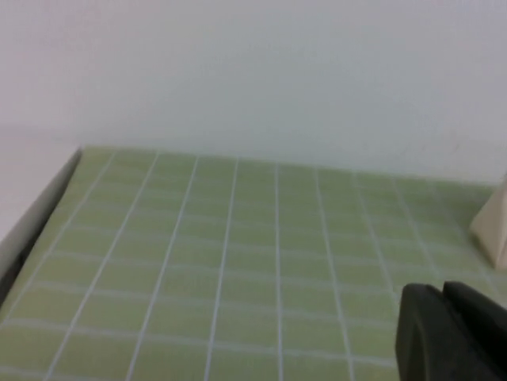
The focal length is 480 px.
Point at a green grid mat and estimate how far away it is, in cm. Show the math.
Position in the image: (237, 261)
Endpoints: (24, 263), (489, 263)
Apparent span = 489 - 24 = 465 px
Real span ≈ 43.3 cm
Depth = focal length * real span / apparent span = 480 * 43.3 / 465 = 44.7 cm
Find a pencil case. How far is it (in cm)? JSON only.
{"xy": [493, 225], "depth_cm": 48.6}
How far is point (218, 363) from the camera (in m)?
0.327
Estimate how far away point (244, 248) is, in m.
0.452
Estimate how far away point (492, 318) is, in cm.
9.1
